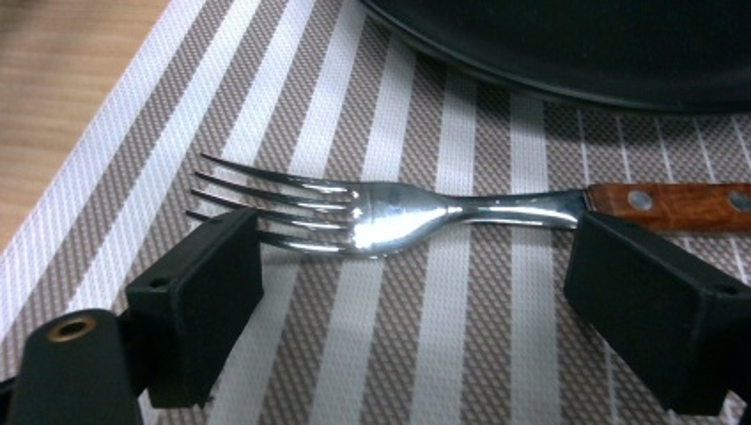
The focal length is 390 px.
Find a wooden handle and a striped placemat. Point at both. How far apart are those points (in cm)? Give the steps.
Wooden handle: pixel (696, 208), depth: about 10.1 cm
Striped placemat: pixel (434, 335), depth: about 9.6 cm
Difference in the image plane: about 7.7 cm
Depth difference = 10.1 - 9.6 = 0.5 cm
Distance = sqrt(difference in the image plane^2 + depth difference^2) = sqrt(7.7^2 + 0.5^2) = 7.7 cm
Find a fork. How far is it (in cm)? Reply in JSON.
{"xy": [376, 216], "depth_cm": 11.0}
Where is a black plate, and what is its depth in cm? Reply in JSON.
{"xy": [645, 55], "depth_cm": 13.0}
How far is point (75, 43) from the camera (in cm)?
14.8
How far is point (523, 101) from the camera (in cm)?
13.3
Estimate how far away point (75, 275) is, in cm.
10.4
